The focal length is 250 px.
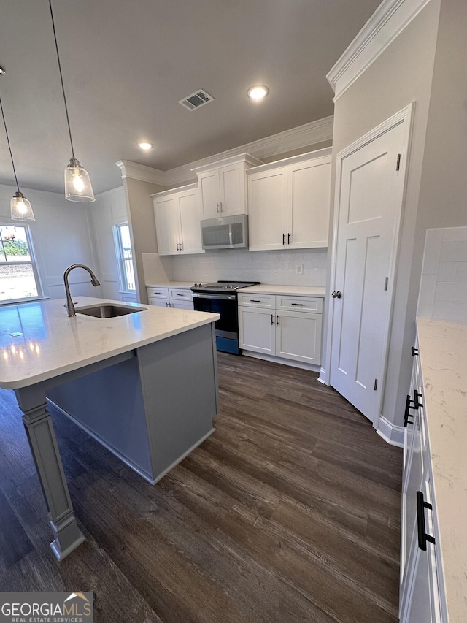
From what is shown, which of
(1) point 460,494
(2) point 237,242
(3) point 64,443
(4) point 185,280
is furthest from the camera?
(4) point 185,280

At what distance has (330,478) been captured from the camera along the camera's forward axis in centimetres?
154

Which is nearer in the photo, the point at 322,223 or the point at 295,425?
the point at 295,425

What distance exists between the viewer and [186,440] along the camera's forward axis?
1.74 metres

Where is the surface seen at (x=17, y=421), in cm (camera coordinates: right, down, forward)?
(-186, 94, 218)

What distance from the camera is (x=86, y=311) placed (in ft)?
7.63

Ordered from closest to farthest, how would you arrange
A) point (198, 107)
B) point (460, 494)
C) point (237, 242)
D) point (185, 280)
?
point (460, 494) < point (198, 107) < point (237, 242) < point (185, 280)

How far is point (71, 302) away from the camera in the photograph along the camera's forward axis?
191 cm

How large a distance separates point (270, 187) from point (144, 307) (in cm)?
205

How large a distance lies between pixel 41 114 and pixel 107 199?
2.89 meters

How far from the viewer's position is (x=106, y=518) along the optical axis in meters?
1.34

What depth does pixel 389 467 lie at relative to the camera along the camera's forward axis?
5.24 feet

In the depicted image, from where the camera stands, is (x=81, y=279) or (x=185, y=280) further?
(x=81, y=279)

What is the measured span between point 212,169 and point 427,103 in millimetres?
2516

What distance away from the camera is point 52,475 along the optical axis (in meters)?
1.13

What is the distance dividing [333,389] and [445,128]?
2096 millimetres

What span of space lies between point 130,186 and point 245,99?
2.29 meters

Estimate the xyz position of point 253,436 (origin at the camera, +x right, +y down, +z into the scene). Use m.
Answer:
(0.15, 0.94, 1.92)

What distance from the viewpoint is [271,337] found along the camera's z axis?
3.08m

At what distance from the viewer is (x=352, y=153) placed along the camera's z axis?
198 cm

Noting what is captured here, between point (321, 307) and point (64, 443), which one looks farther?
point (321, 307)

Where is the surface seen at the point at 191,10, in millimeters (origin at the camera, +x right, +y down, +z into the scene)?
(-254, -1820, 1539)

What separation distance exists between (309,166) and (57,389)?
128 inches
